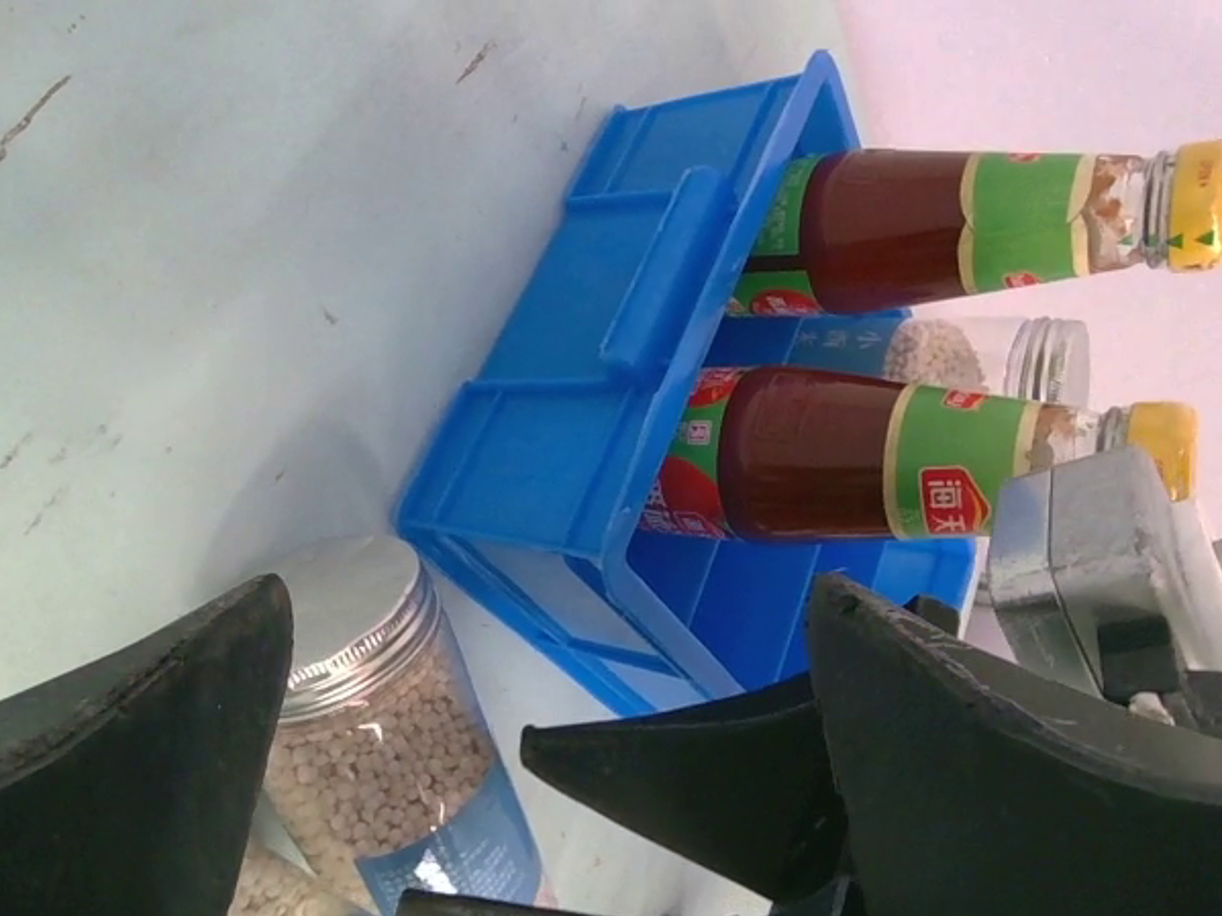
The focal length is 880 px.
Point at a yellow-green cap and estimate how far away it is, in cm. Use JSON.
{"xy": [1202, 182], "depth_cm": 22.1}
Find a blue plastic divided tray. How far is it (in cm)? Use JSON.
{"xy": [662, 613], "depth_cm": 23.7}
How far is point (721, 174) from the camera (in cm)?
27.2
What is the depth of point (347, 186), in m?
0.24
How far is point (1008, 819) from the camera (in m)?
0.08
